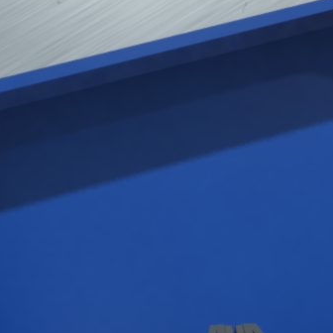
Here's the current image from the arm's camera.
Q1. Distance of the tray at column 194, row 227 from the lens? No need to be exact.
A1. Approximately 11 cm.

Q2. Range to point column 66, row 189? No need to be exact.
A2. Somewhere near 11 cm.

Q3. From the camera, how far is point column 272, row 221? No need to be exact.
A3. 12 cm or so.

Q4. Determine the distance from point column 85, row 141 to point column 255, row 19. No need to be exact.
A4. I get 6 cm.

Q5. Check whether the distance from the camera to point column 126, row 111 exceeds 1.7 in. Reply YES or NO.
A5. YES.

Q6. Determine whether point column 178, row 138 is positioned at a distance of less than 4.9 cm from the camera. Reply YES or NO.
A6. NO.

